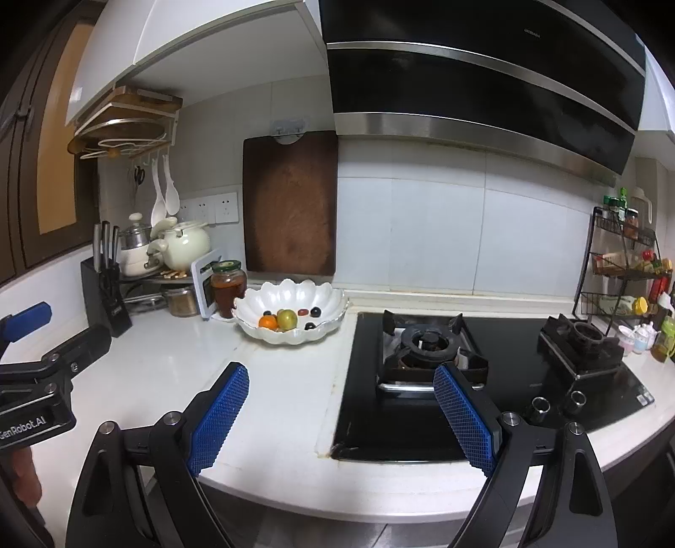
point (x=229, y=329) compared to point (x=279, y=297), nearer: point (x=229, y=329)
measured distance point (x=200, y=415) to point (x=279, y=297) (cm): 65.9
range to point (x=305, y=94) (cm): 55.1
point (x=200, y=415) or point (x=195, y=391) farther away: point (x=195, y=391)
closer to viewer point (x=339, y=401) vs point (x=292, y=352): point (x=339, y=401)
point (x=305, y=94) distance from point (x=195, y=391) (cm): 75.1
